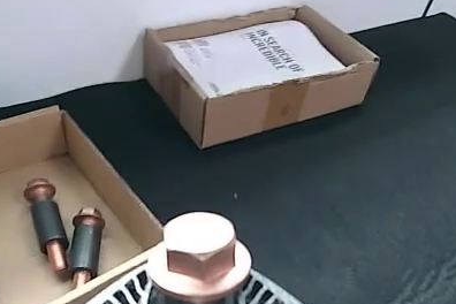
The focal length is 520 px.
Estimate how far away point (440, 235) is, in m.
0.45
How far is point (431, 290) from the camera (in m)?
0.40
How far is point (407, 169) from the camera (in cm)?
51.4
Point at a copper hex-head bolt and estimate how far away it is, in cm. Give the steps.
Pixel: (38, 192)
Endpoints: (35, 229), (61, 221)
Size in pixels = sqrt((61 - 35)^2 + (229 - 221)^2) = 27 px
Real size: about 1.8 cm
Distance from the camera = focal length * real size / size in pixels = 520 * 1.8 / 27 = 34.7 cm
